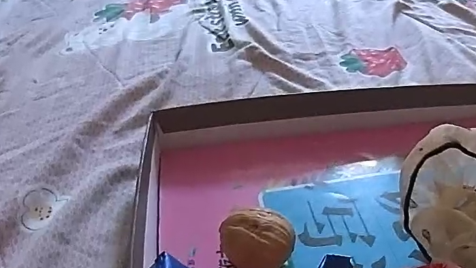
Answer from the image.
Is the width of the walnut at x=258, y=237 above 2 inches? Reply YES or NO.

NO

